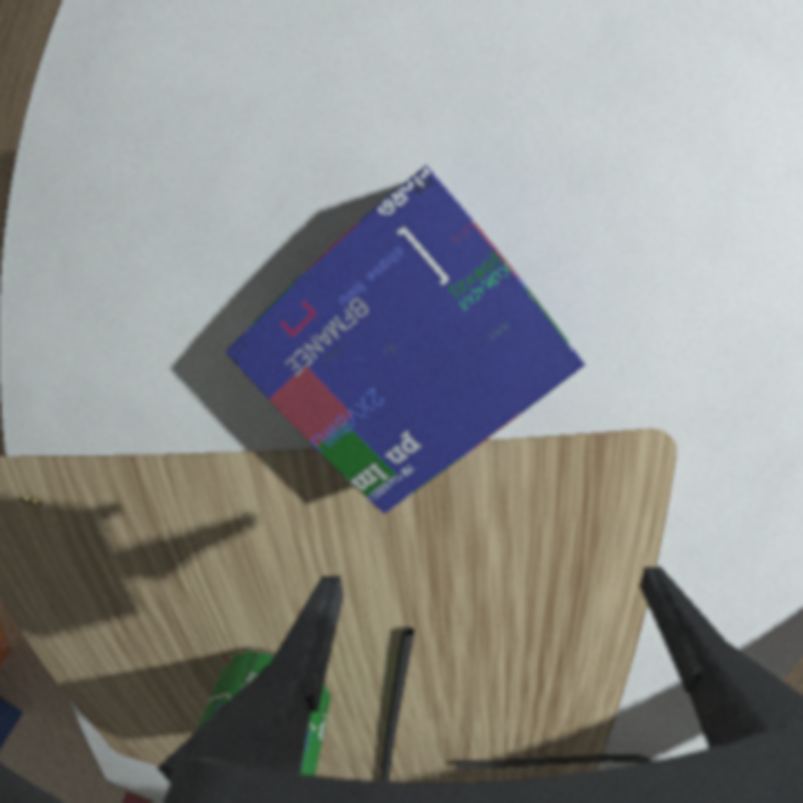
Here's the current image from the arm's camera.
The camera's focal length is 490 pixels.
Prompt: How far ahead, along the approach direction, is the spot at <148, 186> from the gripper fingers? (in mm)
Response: 101 mm

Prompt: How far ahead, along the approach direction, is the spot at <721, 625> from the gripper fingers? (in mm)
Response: 95 mm

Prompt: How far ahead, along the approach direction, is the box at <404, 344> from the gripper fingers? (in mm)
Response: 67 mm

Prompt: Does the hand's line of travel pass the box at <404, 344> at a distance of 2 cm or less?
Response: no

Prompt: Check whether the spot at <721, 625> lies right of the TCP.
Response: yes

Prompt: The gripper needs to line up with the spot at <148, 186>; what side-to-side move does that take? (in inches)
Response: left by 4.9 in

